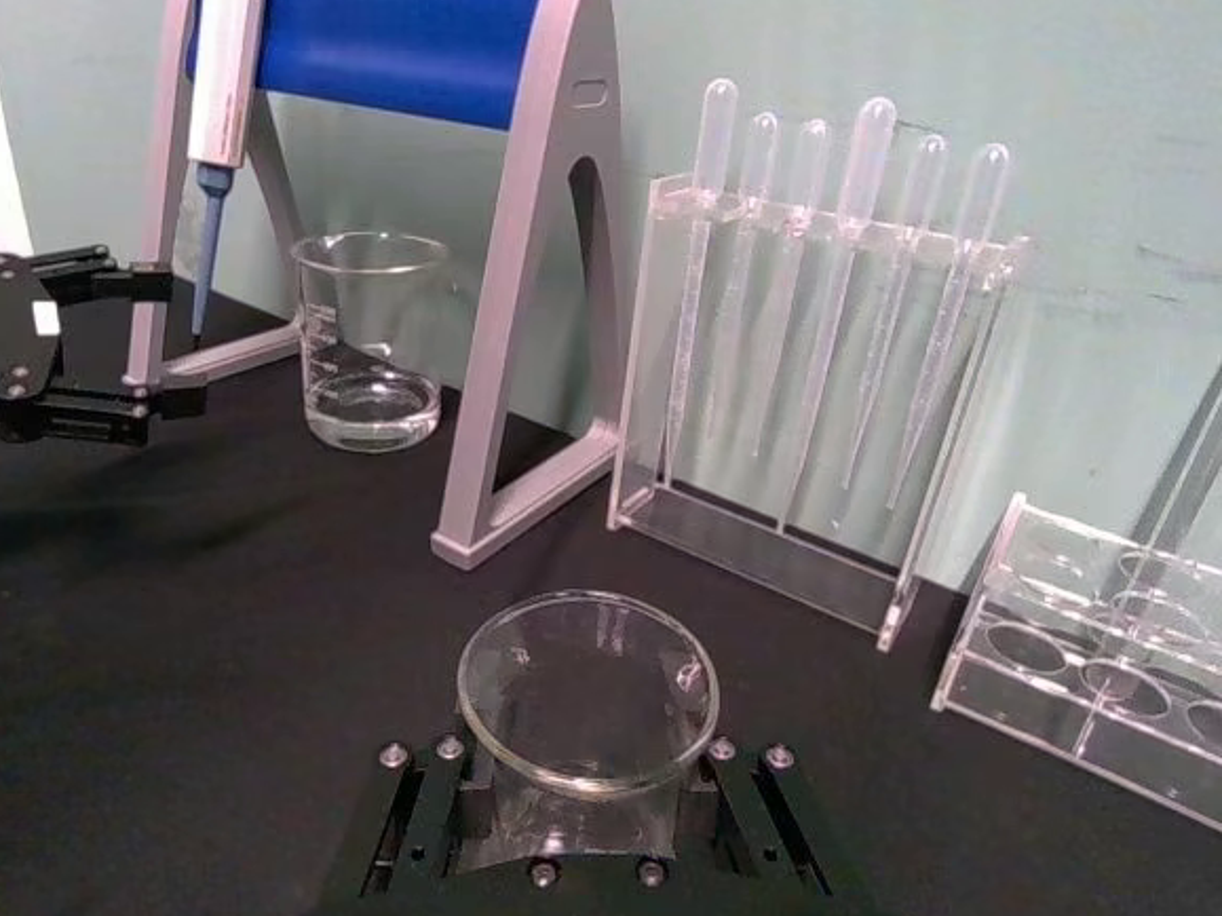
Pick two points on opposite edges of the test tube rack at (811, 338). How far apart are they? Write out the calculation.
Real span ≈ 22.9 cm
Edges: (725, 567), (876, 99)
Apparent span = √((876 - 725)² + (567 - 99)²) = 492 px
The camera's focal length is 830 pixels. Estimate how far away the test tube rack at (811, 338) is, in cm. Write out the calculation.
Depth = focal length × real span / apparent span = 830 × 22.9 / 492 = 38.6 cm
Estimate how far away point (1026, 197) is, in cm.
35.4
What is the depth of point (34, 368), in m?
0.32
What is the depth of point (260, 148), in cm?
56.2
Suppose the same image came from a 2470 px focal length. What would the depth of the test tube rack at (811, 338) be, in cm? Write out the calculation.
Depth = focal length × real span / apparent span = 2470 × 22.9 / 492 = 115.0 cm
